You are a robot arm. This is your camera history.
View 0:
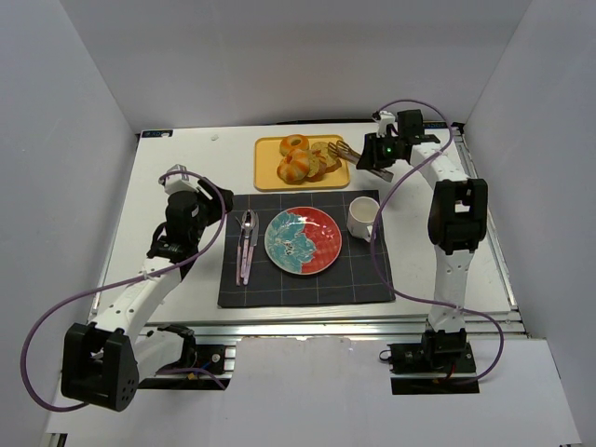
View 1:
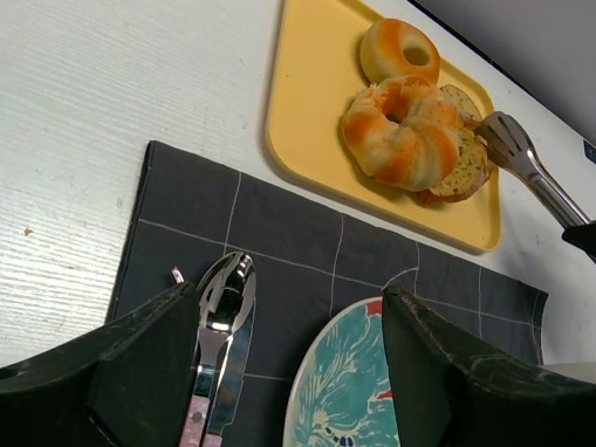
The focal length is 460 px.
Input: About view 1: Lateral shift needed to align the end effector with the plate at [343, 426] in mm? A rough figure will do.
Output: 34 mm to the right.
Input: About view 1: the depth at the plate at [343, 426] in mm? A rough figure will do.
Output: 344 mm.
